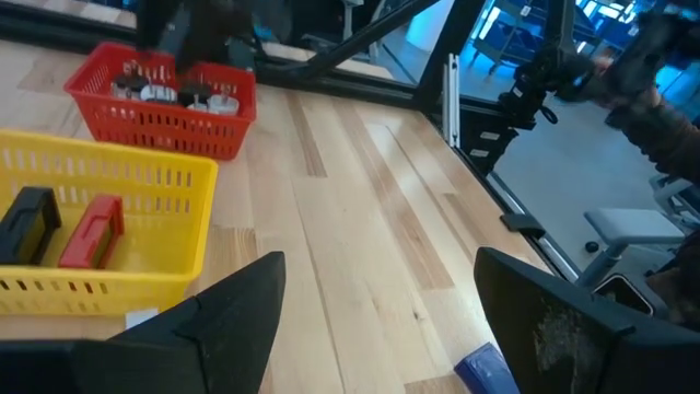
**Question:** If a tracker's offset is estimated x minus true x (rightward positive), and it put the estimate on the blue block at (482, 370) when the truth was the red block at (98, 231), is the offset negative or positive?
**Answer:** positive

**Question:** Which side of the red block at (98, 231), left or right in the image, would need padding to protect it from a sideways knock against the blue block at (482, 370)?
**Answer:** right

